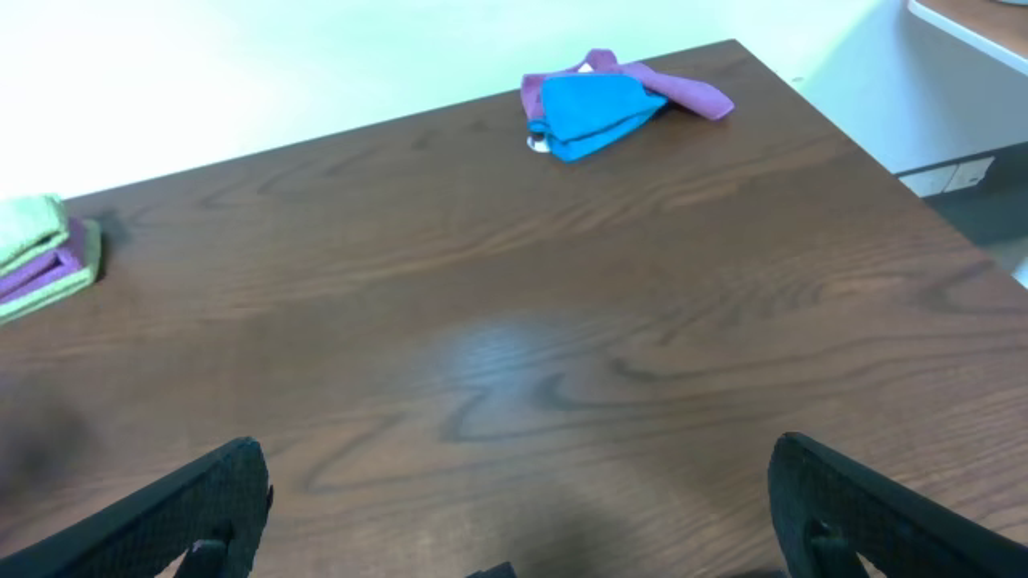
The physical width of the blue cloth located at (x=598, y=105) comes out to 147 mm.
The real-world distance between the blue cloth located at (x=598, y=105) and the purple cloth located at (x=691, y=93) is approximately 131 mm.
